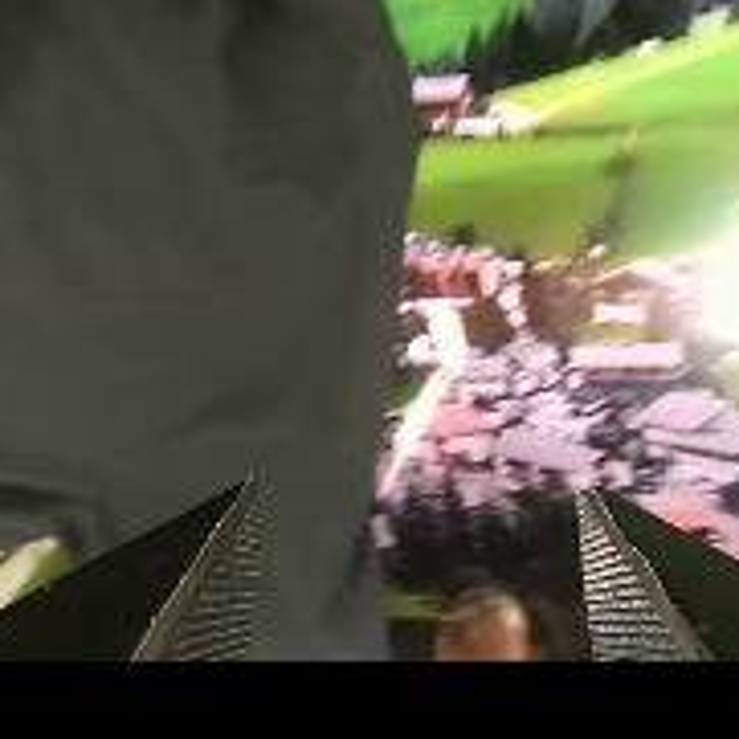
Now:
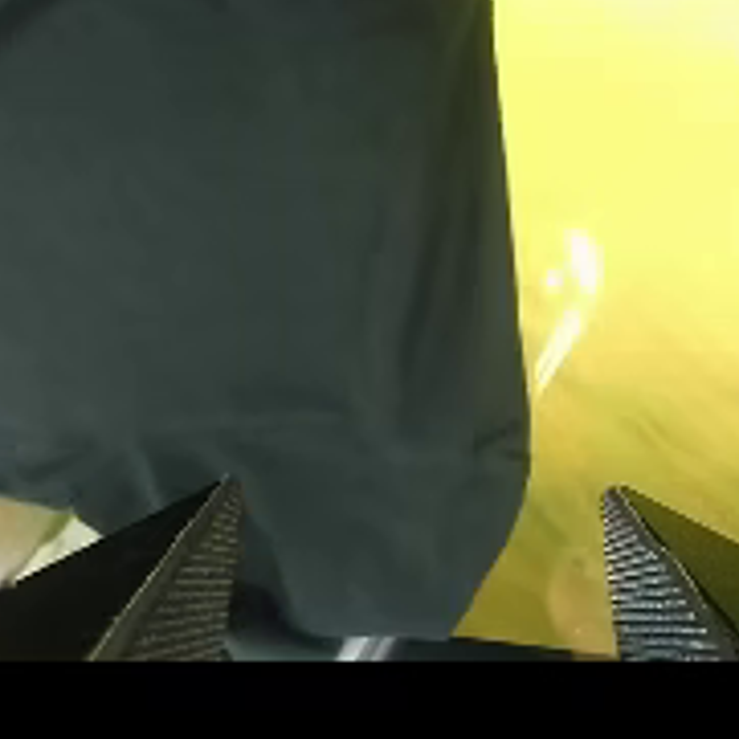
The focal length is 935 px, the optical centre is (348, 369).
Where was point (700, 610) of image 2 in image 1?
on the gripper
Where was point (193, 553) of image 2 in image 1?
on the gripper
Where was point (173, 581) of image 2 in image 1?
on the gripper
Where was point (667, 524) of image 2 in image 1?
on the gripper
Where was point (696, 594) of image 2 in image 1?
on the gripper
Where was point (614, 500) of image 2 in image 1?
on the gripper
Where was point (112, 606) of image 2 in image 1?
on the gripper
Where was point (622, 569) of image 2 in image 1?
on the gripper
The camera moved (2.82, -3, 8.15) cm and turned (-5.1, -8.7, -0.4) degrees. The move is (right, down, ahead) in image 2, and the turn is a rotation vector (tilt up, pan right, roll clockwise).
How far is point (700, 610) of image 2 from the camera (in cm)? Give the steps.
Same point in image 1: it moves with the camera, so can't triangulate
Depth by eye ≈ 12.4 cm
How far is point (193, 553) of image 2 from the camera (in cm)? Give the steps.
Same point in image 1: it moves with the camera, so can't triangulate
Depth by eye ≈ 13.9 cm
